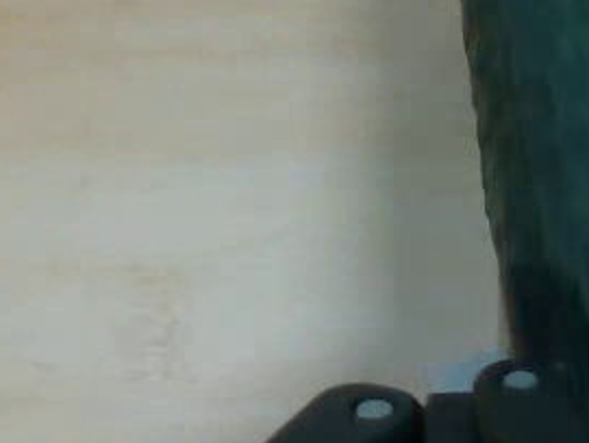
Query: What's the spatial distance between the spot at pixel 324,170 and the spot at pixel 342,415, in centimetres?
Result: Approximately 12.8 centimetres
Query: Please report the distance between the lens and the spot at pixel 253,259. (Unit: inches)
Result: Approximately 10.2 inches
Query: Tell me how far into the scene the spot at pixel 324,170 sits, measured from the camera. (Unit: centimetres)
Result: Approximately 26.5 centimetres
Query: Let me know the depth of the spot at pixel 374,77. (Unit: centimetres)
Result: Approximately 27.3 centimetres
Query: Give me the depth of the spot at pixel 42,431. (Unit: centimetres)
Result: Approximately 24.9 centimetres
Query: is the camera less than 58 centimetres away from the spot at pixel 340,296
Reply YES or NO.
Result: YES
